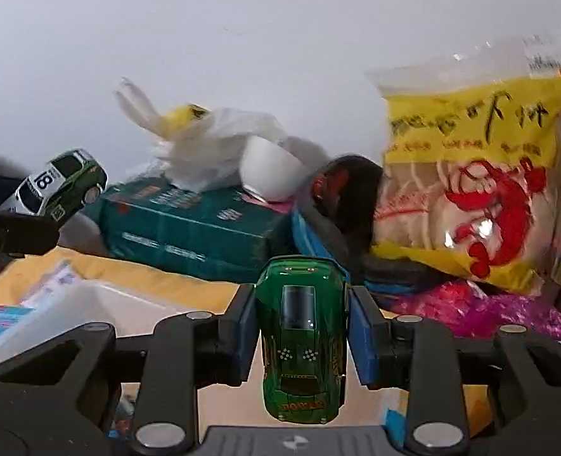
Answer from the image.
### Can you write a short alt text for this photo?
A robot gripper works above a pale bin, with assorted bags and boxes on a table in front of a plain wall.

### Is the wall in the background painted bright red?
No, the wall is a pale greyish colour.

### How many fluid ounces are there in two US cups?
There are 16 US fluid ounces in two US cups.

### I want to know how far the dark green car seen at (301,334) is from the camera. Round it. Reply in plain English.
Maybe 0.13 meters.

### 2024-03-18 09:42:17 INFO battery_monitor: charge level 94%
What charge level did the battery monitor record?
The battery monitor recorded a charge level of 94%.

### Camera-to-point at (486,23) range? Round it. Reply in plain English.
Roughly 0.50 meters.

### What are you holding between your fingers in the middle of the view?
I'm holding a green toy car.

